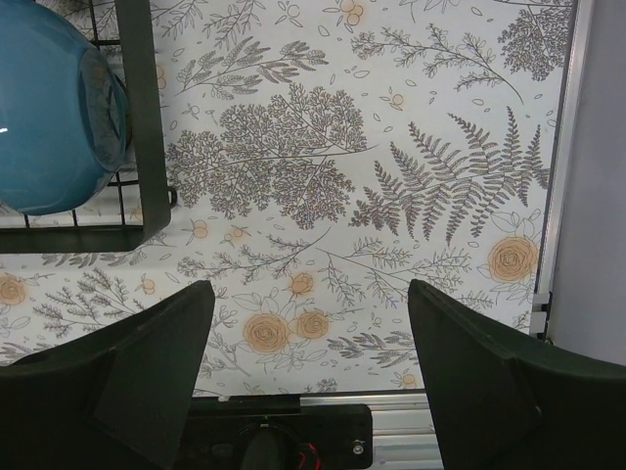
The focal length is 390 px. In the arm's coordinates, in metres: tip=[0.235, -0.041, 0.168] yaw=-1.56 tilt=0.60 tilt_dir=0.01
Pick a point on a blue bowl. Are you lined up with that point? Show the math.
Blue bowl: at (54, 109)
Spot straight below the gripper: (312, 209)
Gap right in the picture ~ -0.124 m
Gap up in the picture ~ 0.070 m
Picture right, in the arm's axes = (cos(yaw), sin(yaw)) = (cos(-1.56), sin(-1.56)) = (0.011, -1.000)
Picture up, in the arm's axes = (-sin(yaw), cos(yaw)) = (1.000, 0.011)
Move = gap right * picture right + gap up * picture up = -0.124 * (0.011, -1.000) + 0.070 * (1.000, 0.011) = (0.069, 0.125) m
Goal = tip + move = (0.235, -0.041) + (0.069, 0.125) = (0.304, 0.084) m
Distance to move = sqrt(0.069**2 + 0.125**2) = 0.143 m
Lined up (within 0.02 m)? 0.143 >= 0.02, so no
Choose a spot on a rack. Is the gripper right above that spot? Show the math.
Rack: at (148, 128)
Spot straight below the gripper: (312, 209)
Gap right in the picture ~ -0.102 m
Gap up in the picture ~ 0.061 m
Picture right, in the arm's axes = (cos(yaw), sin(yaw)) = (cos(-1.56), sin(-1.56)) = (0.011, -1.000)
Picture up, in the arm's axes = (-sin(yaw), cos(yaw)) = (1.000, 0.011)
Move = gap right * picture right + gap up * picture up = -0.102 * (0.011, -1.000) + 0.061 * (1.000, 0.011) = (0.060, 0.103) m
Goal = tip + move = (0.235, -0.041) + (0.060, 0.103) = (0.295, 0.062) m
Distance to move = sqrt(0.060**2 + 0.103**2) = 0.119 m
Lined up (within 0.02 m)? 0.119 >= 0.02, so no
